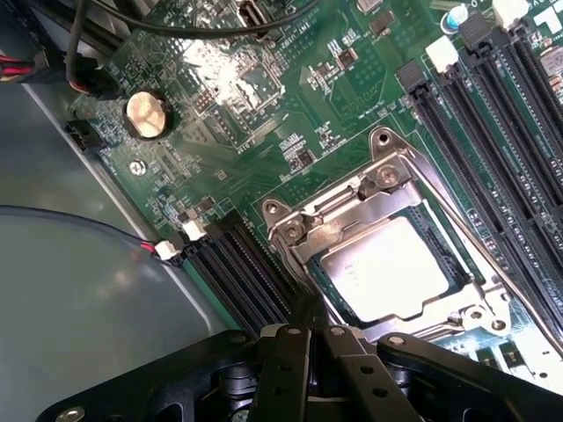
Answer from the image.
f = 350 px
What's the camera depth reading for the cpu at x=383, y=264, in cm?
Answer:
14.5 cm
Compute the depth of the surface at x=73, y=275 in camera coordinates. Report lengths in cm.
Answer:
13.8 cm
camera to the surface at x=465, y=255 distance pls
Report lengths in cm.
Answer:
13.9 cm
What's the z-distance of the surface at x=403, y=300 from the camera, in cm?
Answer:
14.9 cm
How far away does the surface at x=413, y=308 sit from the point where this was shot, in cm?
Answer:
14.9 cm
